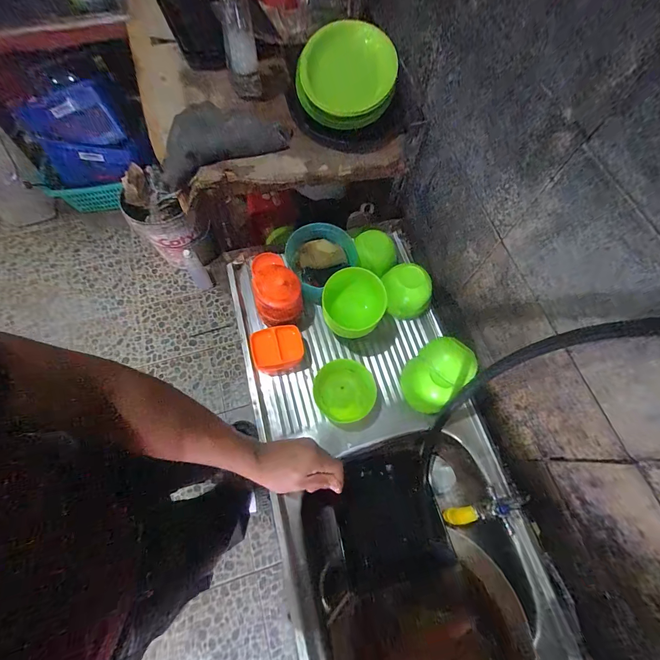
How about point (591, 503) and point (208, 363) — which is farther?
point (208, 363)

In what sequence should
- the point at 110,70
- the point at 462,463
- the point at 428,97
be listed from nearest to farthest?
the point at 428,97 → the point at 462,463 → the point at 110,70

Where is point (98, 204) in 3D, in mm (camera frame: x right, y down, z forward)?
(-1128, -610, 1544)

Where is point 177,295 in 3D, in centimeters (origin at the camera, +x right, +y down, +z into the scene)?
(-72.1, -16.5, 150.0)

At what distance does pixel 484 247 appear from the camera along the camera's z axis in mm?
488

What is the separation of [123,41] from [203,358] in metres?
1.257

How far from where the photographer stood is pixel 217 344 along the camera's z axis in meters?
1.420

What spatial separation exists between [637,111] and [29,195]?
221.1cm

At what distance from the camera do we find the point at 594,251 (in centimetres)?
32.9

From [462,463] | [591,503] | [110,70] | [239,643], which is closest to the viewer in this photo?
[591,503]

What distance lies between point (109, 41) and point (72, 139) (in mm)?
443

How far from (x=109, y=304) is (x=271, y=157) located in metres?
1.335

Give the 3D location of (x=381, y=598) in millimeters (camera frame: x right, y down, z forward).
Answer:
(84, 436, 515)

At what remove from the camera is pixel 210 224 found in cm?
124.9

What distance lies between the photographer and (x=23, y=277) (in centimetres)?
152.4

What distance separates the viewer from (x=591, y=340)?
34.6 cm

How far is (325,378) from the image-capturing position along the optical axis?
567mm

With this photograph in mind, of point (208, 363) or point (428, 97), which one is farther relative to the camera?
point (208, 363)

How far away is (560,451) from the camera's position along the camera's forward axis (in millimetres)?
444

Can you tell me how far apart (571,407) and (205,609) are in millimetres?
1311

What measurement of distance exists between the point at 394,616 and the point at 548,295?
528 millimetres

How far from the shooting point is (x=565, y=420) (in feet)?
1.390
